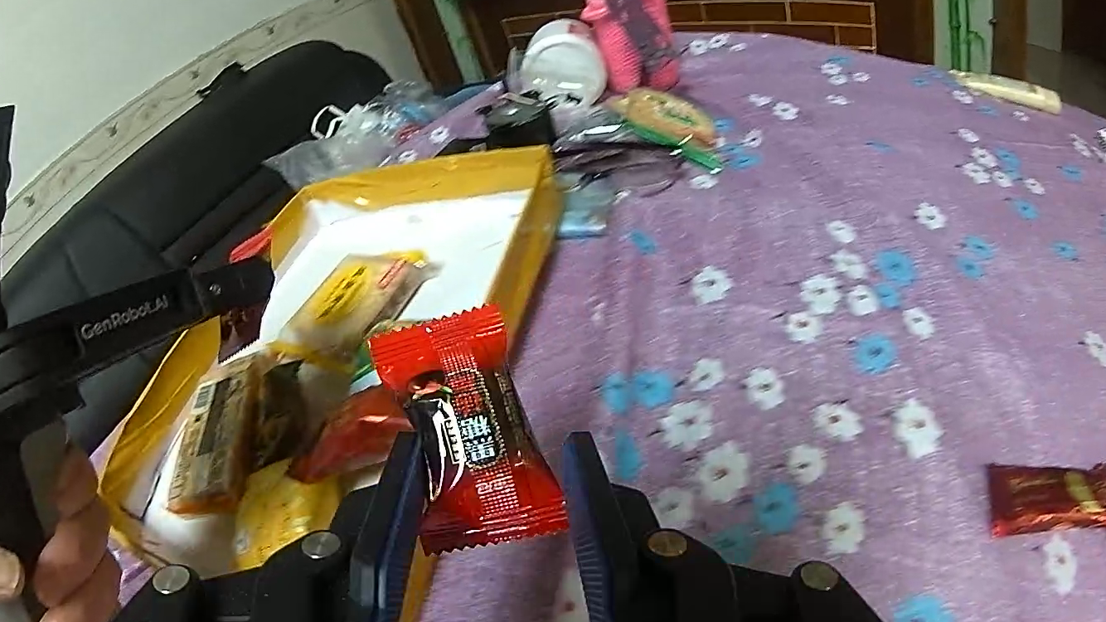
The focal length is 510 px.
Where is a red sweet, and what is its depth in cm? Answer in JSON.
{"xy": [493, 485], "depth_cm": 11.9}
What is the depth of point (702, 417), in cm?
20.7
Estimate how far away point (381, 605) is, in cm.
7.0
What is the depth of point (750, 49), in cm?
48.5
